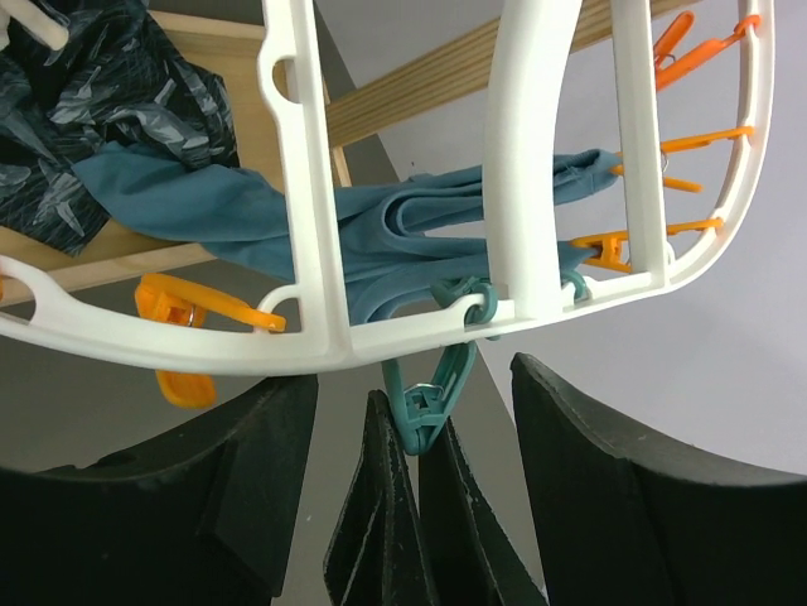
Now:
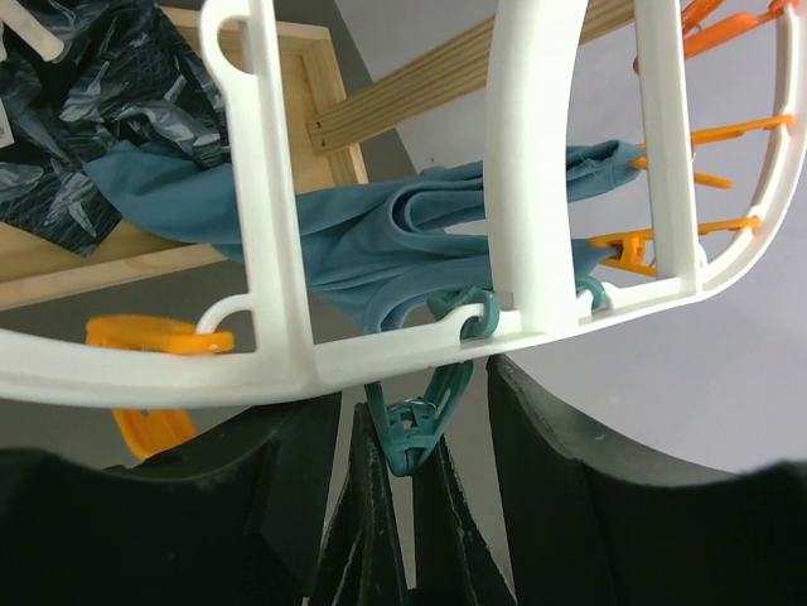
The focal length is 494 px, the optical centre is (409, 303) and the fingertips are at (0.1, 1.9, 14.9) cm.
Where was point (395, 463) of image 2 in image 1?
[408, 442]
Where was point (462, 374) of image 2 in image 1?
[466, 358]
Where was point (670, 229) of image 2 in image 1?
[642, 229]
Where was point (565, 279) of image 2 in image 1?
[552, 272]
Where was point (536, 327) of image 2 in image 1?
[527, 314]
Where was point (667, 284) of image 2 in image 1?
[639, 278]
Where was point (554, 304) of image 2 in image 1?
[542, 294]
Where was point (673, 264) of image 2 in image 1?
[645, 261]
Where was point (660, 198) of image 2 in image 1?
[634, 202]
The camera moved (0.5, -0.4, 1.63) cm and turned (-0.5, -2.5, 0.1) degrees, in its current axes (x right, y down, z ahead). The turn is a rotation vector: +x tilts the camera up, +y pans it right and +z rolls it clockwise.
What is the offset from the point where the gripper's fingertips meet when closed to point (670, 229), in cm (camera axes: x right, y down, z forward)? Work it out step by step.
Same point in image 1: (642, 229)
Lens distortion: small
With the camera's turn undone = (642, 229) rotated by (0.5, 2.5, -0.1) degrees = (669, 222)
Disparity in y = 222 - 229 = -7 px, too small to triangulate
Depth: about 18.3 cm
Right of the camera = (x - centre x) * depth / focal length = (670 - 409) * 18.3 / 494 = 9.7 cm
Down from the camera = (y - centre y) * depth / focal length = (229 - 303) * 18.3 / 494 = -2.7 cm
From the fingertips = (right, down, depth) - fingertips = (9.7, -2.7, 18.3) - (0.1, 1.9, 14.9) = (9.6, -4.6, 3.4) cm
Between the fingers? no
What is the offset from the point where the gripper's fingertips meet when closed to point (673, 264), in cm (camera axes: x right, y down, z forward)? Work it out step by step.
Same point in image 1: (645, 261)
Lens distortion: small
With the camera's turn undone = (645, 261) rotated by (0.5, 2.5, -0.1) degrees = (672, 255)
Disparity in y = 255 - 264 = -9 px, too small to triangulate
Depth: about 18.3 cm
Right of the camera = (x - centre x) * depth / focal length = (673 - 409) * 18.3 / 494 = 9.8 cm
Down from the camera = (y - centre y) * depth / focal length = (264 - 303) * 18.3 / 494 = -1.4 cm
From the fingertips = (right, down, depth) - fingertips = (9.8, -1.4, 18.3) - (0.1, 1.9, 14.9) = (9.7, -3.3, 3.4) cm
Between the fingers? no
